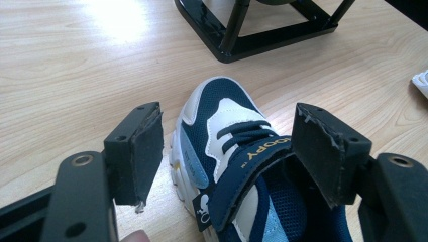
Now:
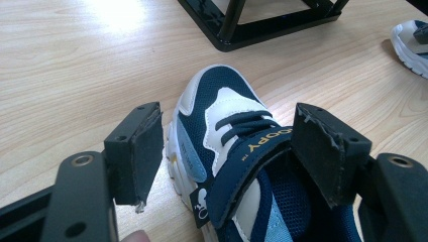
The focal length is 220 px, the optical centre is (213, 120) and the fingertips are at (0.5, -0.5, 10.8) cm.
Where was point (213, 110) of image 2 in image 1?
[214, 120]
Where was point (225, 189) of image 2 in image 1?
[226, 194]
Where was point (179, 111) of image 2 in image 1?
[182, 120]
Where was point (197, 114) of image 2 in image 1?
[199, 123]
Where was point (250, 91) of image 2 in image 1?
[250, 101]
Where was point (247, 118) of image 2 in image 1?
[247, 128]
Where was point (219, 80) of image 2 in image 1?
[220, 91]
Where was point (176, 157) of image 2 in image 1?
[179, 165]
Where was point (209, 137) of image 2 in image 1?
[211, 146]
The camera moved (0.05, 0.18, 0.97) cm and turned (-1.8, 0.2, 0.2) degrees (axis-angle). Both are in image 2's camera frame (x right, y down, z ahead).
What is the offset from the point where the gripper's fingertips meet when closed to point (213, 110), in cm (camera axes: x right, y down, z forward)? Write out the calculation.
In image 1: (214, 120)
Lens distortion: small
Without the rotation = (214, 120) rotated by (1.8, -0.2, -0.2) degrees = (213, 113)
Shift in y = 113 - 110 = 3 px, too small to triangulate
Estimated depth ≈ 16.5 cm
Right of the camera = (x - centre x) · depth / focal length = (213 - 213) · 16.5 / 220 = 0.0 cm
Down from the camera = (y - centre y) · depth / focal length = (110 - 120) · 16.5 / 220 = -0.8 cm
Offset = (right, down, depth) - fingertips = (0.0, -0.8, 16.5) - (0.5, -0.5, 10.8) = (-0.5, -0.3, 5.7) cm
Would the fingertips close on that exact spot? no
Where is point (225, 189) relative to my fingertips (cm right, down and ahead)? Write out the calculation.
In image 1: (226, 194)
Lens distortion: small
Without the rotation = (226, 194) rotated by (1.8, -0.2, -0.2) degrees = (225, 186)
Shift in y = 186 - 189 = -3 px, too small to triangulate
Estimated depth ≈ 10.6 cm
Right of the camera = (x - centre x) · depth / focal length = (225 - 213) · 10.6 / 220 = 0.6 cm
Down from the camera = (y - centre y) · depth / focal length = (189 - 120) · 10.6 / 220 = 3.3 cm
Offset = (right, down, depth) - fingertips = (0.6, 3.3, 10.6) - (0.5, -0.5, 10.8) = (0.1, 3.8, -0.2) cm
Would the fingertips close on that exact spot? no
